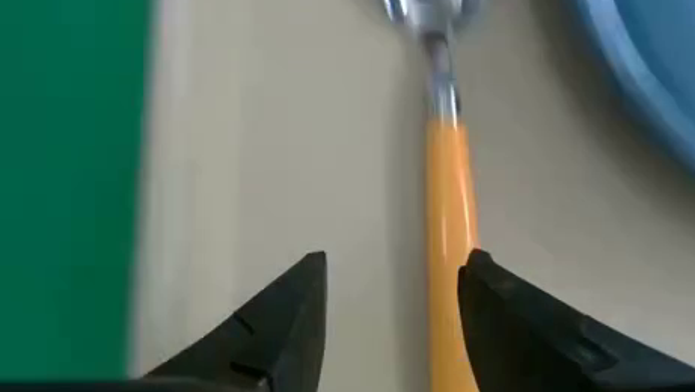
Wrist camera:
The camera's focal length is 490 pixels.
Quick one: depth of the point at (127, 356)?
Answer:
approximately 16.9 centimeters
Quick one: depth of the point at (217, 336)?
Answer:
approximately 6.9 centimeters
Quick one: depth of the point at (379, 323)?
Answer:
approximately 17.3 centimeters
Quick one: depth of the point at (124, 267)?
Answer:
approximately 17.4 centimeters
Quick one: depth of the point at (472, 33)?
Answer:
approximately 19.3 centimeters
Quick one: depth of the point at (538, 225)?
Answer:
approximately 18.2 centimeters
